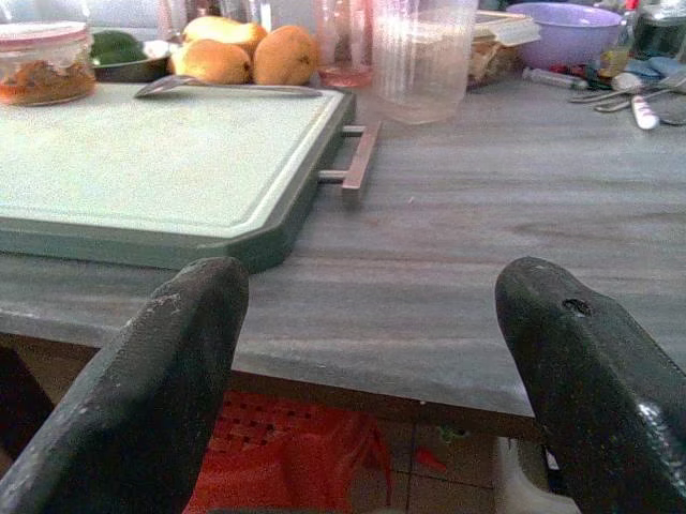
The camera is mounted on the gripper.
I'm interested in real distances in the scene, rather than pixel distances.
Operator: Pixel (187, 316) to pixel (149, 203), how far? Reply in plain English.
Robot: 0.195 meters
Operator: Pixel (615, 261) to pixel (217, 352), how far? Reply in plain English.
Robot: 0.222 meters
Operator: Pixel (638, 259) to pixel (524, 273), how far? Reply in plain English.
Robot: 0.179 meters
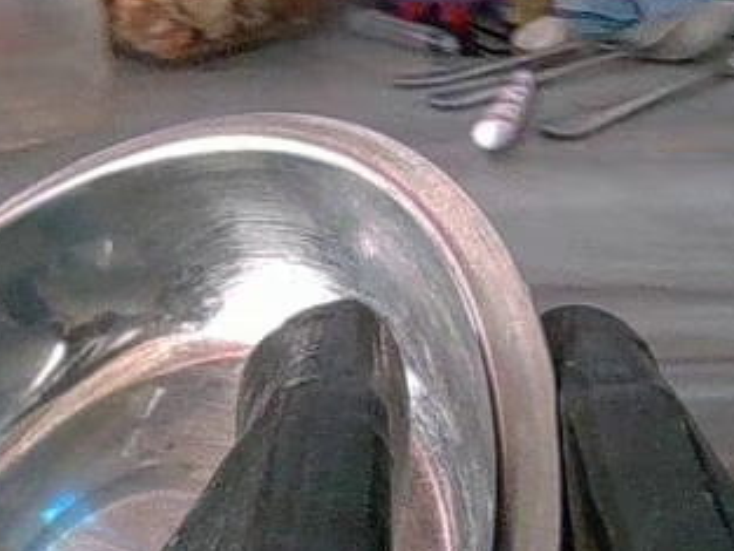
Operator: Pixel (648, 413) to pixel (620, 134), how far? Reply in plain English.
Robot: 0.335 meters
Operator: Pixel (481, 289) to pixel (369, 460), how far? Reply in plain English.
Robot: 0.032 meters
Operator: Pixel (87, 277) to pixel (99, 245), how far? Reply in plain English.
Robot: 0.007 meters
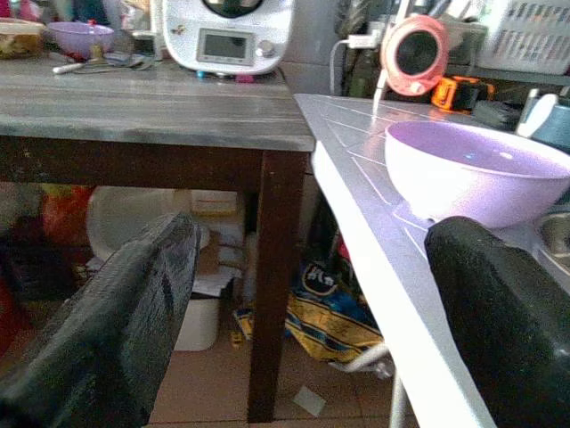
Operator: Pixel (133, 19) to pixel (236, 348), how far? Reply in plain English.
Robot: 0.929 meters
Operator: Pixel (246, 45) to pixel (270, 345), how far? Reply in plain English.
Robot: 0.634 meters
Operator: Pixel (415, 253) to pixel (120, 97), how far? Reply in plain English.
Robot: 0.522 meters
